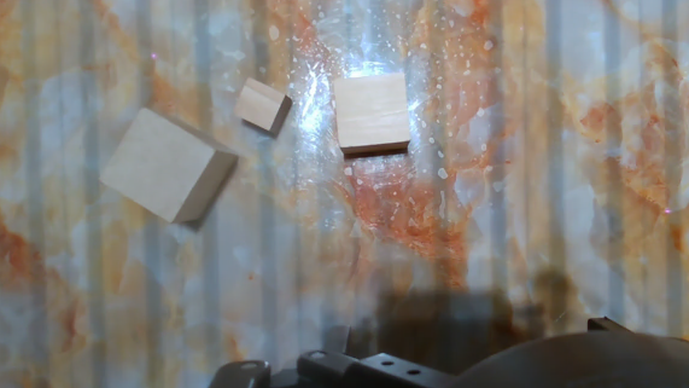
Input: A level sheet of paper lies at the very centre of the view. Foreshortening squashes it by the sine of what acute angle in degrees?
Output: roughly 87°
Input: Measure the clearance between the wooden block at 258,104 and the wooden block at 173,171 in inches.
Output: roughly 1 inch
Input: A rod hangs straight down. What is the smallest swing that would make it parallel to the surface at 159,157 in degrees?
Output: roughly 89°
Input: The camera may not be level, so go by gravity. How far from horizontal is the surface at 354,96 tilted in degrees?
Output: roughly 2°
